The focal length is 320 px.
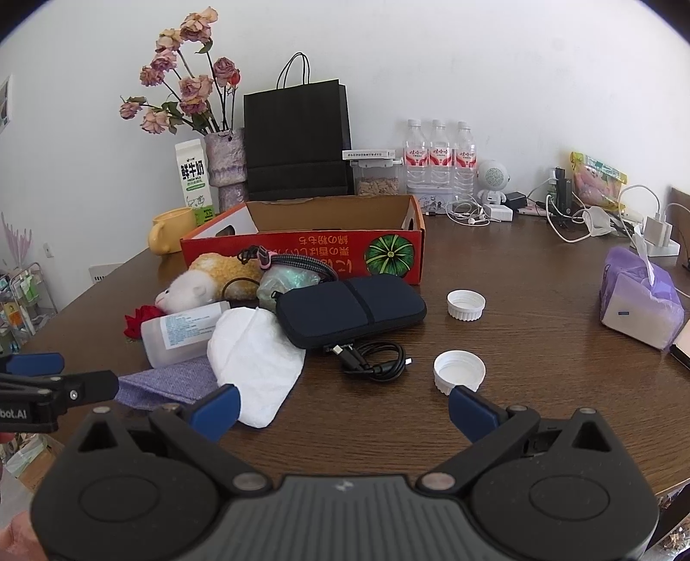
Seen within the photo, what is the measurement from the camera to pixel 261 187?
0.750 meters

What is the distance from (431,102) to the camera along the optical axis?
67.1 centimetres

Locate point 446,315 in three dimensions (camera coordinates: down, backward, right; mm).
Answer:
(4, -331, 107)

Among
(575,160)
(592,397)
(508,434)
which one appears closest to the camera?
(508,434)

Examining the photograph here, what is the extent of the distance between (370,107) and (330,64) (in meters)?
0.167

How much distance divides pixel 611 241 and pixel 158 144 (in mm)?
1323

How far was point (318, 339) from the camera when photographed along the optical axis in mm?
263

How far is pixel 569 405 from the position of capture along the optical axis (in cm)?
20.5

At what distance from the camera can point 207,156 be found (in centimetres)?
71.1

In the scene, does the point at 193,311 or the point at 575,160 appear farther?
the point at 575,160

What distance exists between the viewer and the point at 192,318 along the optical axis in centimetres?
24.9

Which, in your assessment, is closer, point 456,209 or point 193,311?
point 193,311

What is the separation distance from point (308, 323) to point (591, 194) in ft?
2.855

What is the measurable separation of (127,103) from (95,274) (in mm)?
884

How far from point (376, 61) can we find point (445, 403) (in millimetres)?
818

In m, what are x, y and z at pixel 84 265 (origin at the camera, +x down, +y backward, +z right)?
(-0.219, -1.124, -1.227)

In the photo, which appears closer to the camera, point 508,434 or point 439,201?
point 508,434

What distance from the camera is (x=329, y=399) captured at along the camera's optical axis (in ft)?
0.788

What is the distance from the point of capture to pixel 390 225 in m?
0.576

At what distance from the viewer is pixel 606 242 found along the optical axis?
539 millimetres

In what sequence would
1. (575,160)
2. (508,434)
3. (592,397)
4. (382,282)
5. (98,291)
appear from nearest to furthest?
(508,434)
(592,397)
(382,282)
(98,291)
(575,160)

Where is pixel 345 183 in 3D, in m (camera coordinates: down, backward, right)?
(-0.300, -0.711, -0.001)

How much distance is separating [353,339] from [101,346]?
0.315m
